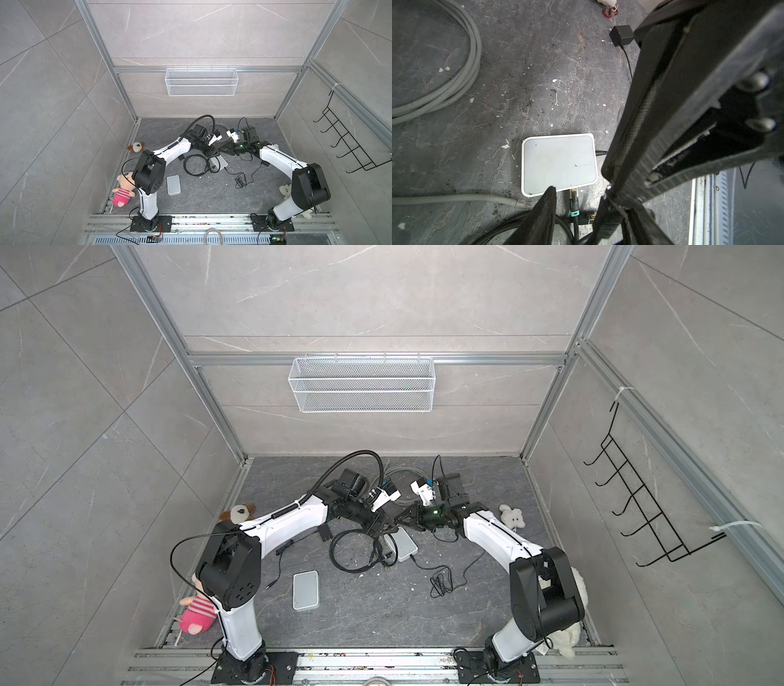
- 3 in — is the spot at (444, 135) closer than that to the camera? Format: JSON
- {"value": false}
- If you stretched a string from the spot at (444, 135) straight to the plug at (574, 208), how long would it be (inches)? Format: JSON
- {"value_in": 7.3}
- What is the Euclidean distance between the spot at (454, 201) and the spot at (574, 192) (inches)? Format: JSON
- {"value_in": 5.5}
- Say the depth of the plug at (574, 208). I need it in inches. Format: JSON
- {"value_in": 7.4}
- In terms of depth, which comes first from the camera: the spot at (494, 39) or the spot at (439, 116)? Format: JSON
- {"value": "spot at (439, 116)"}
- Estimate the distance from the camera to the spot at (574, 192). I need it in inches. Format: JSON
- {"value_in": 7.5}
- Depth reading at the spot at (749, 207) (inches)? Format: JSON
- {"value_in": 14.4}
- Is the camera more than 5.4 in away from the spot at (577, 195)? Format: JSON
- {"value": true}
